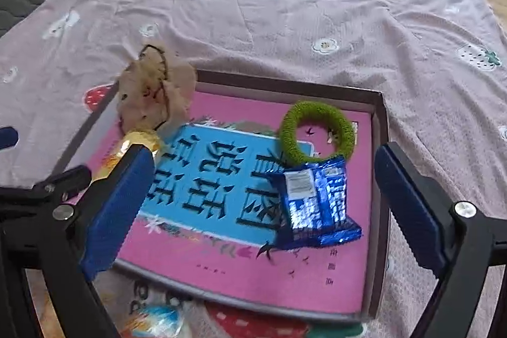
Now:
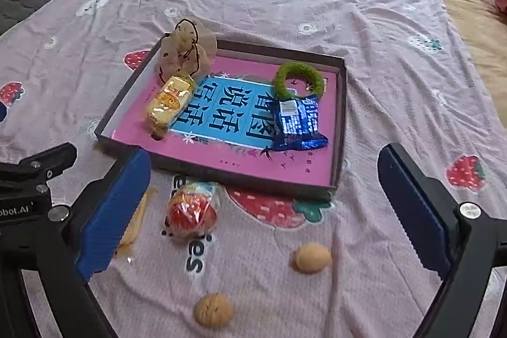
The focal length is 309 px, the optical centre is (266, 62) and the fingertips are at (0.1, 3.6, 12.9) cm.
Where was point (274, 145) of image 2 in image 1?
[278, 240]
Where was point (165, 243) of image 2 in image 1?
out of view
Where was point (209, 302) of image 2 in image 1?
out of view
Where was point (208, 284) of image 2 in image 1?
out of view
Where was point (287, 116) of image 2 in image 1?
[298, 200]
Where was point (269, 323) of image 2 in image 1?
out of view
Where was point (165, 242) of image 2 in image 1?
out of view
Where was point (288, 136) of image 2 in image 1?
[300, 231]
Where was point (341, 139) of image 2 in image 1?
[382, 229]
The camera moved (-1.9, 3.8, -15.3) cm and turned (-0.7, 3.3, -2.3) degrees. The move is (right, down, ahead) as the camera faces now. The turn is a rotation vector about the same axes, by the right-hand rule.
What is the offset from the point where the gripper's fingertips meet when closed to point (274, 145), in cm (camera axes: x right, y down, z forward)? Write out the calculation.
Same point in image 1: (278, 240)
Lens distortion: too large to triangulate
Depth by eye ≈ 37.4 cm
Right of the camera ≈ 1.0 cm
Down from the camera ≈ 10.3 cm
From the fingertips = (right, down, depth) - fingertips = (1.0, 10.3, 37.4) - (0.1, 3.6, 12.9) = (0.9, 6.7, 24.5) cm
Would the fingertips close on that exact spot? no
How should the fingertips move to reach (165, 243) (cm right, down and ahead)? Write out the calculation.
Same point in image 1: out of view, so can't triangulate
Depth by eye ≈ 26.4 cm
Right of the camera ≈ -10.3 cm
Down from the camera ≈ 18.6 cm
From the fingertips = (right, down, depth) - fingertips = (-10.3, 18.6, 26.4) - (0.1, 3.6, 12.9) = (-10.4, 15.0, 13.5) cm
Would the fingertips close on that exact spot? no
